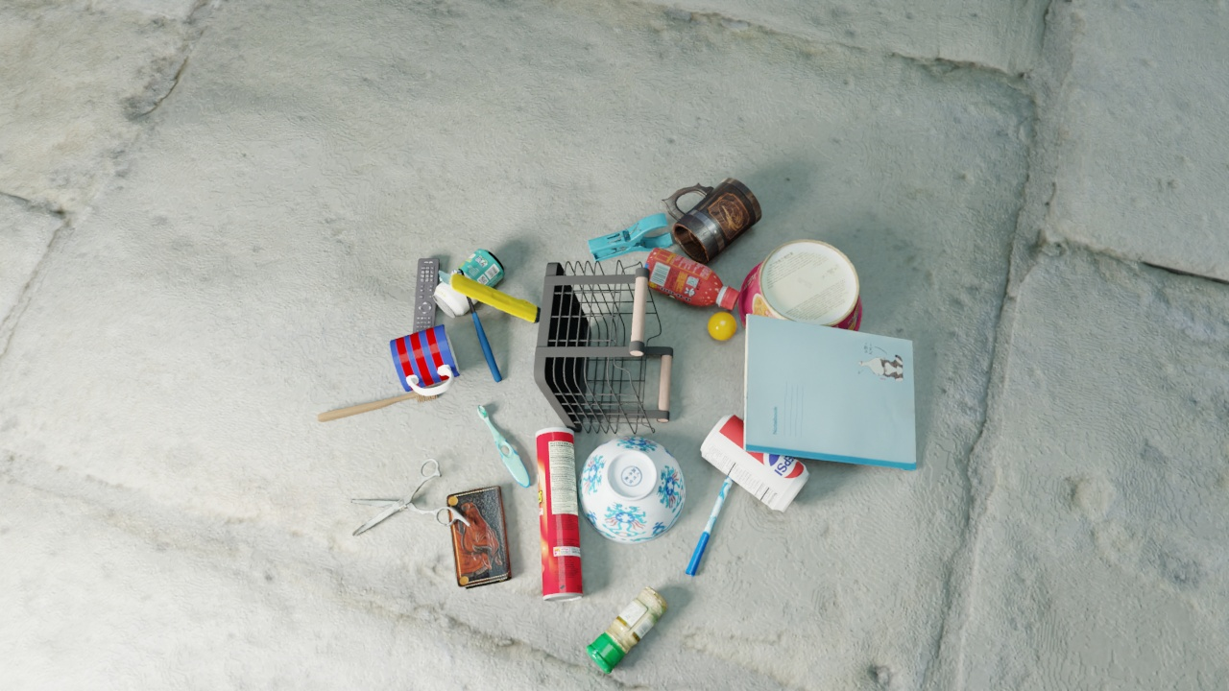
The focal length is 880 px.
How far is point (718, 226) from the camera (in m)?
1.243
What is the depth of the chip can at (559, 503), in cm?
113.0
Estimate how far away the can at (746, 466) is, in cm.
114.1
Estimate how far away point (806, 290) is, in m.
1.195
